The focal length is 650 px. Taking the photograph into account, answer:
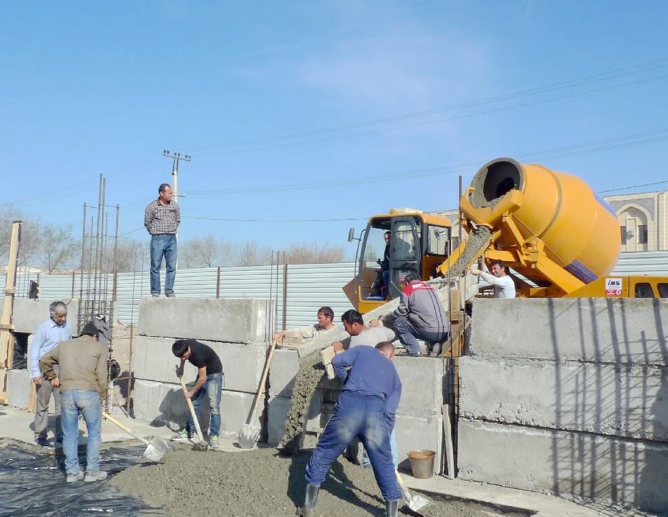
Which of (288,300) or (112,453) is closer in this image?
(112,453)

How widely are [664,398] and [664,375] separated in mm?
192

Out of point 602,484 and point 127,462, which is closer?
point 602,484

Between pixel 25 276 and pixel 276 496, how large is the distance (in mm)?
17637

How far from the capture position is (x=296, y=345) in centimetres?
1086

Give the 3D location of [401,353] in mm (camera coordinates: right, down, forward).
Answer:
(785, 1112, 7666)

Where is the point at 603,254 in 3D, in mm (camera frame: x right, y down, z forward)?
(3668, -50, 8950)

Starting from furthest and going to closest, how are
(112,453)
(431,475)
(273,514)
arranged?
1. (112,453)
2. (431,475)
3. (273,514)

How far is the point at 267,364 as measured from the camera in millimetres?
8756

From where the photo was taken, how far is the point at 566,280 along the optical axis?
28.7 ft

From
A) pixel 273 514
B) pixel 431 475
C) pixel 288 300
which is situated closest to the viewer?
pixel 273 514

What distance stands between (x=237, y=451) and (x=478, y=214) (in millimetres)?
4244

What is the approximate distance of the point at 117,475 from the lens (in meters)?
6.88

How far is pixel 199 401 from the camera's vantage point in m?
8.82

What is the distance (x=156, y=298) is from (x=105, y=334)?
0.99 m

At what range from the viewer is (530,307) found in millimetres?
6490

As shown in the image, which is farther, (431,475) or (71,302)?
(71,302)

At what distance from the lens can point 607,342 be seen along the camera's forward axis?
19.7 feet

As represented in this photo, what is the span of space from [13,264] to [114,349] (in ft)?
8.02

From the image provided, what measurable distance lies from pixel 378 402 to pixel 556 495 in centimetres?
209

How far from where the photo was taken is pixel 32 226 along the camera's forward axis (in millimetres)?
43324

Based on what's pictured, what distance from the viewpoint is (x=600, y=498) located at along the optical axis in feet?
19.4

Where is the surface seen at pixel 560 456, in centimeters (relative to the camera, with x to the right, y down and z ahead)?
(213, 187, 617)
